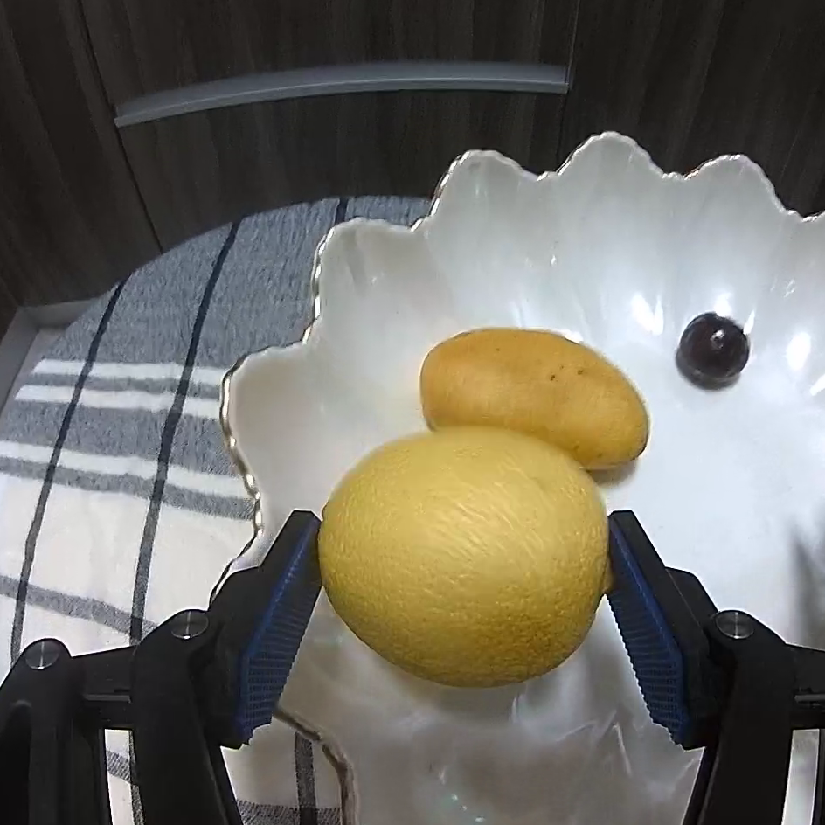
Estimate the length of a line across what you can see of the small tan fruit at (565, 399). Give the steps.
Actual span ≈ 7.6 cm
Endpoints: (423, 363), (647, 420)
Apparent span = √((647 - 423)² + (420 - 363)²) = 231 px
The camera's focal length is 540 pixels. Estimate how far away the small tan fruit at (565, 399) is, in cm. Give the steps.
Distance = focal length × actual span / apparent span = 540 × 7.6 / 231 = 17.8 cm
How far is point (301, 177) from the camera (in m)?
0.653
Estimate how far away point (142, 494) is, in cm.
18.0
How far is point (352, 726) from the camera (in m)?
0.101
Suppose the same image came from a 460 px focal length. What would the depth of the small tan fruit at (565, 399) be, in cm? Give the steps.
Distance = focal length × actual span / apparent span = 460 × 7.6 / 231 = 15.1 cm
